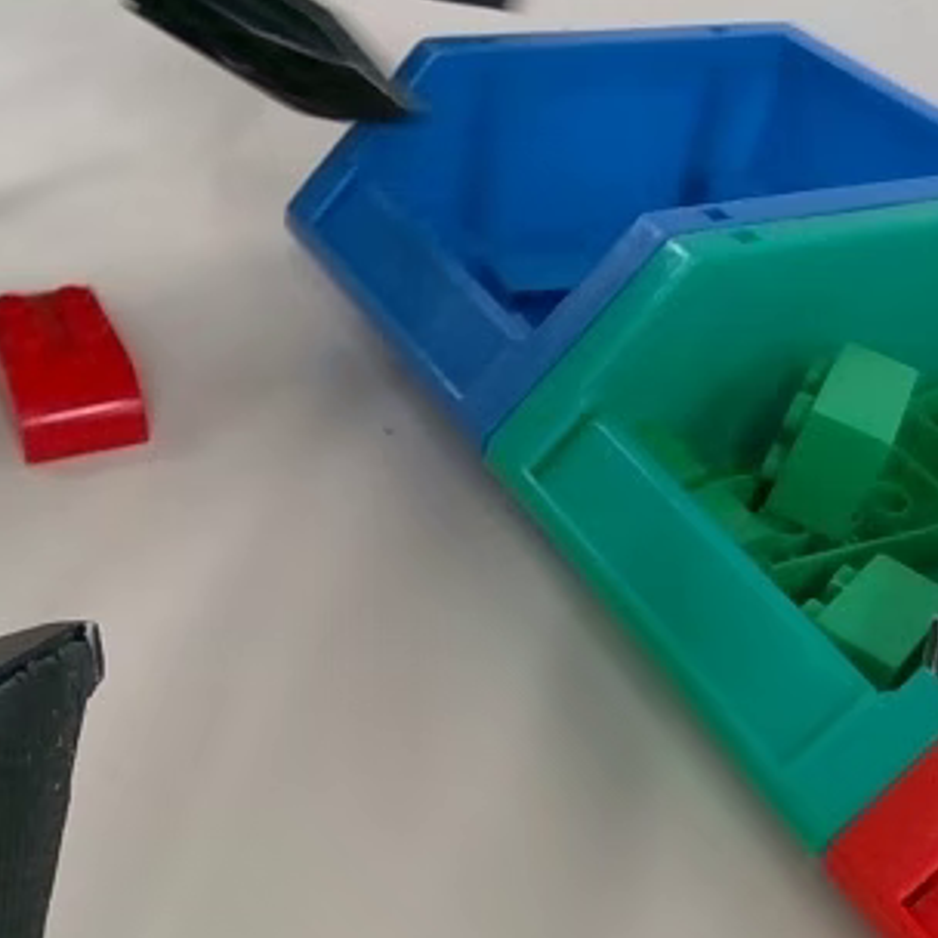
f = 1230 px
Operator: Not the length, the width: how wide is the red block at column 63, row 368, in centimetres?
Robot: approximately 3.2 centimetres
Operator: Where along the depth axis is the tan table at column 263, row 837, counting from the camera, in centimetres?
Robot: approximately 23.1 centimetres
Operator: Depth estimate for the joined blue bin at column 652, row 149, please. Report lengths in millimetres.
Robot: approximately 391 millimetres
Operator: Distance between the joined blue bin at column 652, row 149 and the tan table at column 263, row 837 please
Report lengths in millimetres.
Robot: approximately 263 millimetres
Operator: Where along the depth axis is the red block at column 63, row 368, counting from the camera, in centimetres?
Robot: approximately 30.9 centimetres
